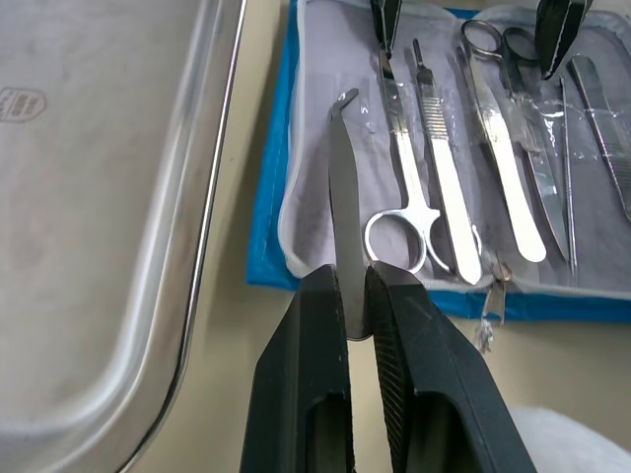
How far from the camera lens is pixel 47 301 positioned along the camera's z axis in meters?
0.145

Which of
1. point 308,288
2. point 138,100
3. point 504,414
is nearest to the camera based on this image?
point 504,414

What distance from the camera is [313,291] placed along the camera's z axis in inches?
3.17

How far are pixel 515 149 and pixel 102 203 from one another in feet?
0.592

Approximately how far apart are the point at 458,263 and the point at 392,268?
5.9 cm

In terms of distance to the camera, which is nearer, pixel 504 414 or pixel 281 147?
pixel 504 414

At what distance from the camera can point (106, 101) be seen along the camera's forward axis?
0.187 m

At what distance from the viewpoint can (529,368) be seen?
0.133 metres

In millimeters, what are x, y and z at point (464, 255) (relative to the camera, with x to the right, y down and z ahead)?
(53, 7, 139)

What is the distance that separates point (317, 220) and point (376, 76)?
8.5 centimetres

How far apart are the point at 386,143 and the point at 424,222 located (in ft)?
0.138

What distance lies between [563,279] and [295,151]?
113 millimetres

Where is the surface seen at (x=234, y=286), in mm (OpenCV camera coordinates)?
(-31, 19, 144)

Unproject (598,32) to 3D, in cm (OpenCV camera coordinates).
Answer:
(14.8, -10.8, 20.0)

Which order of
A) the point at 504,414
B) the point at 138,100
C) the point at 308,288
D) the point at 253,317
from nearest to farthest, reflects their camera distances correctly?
the point at 504,414 → the point at 308,288 → the point at 253,317 → the point at 138,100

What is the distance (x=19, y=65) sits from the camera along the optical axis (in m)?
0.201

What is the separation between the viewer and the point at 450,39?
0.649 ft

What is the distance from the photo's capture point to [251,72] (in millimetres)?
189

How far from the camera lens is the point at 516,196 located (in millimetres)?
151

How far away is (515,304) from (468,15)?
6.41 inches

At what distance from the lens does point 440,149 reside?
0.164 m

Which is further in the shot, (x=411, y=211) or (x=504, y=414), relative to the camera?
(x=411, y=211)
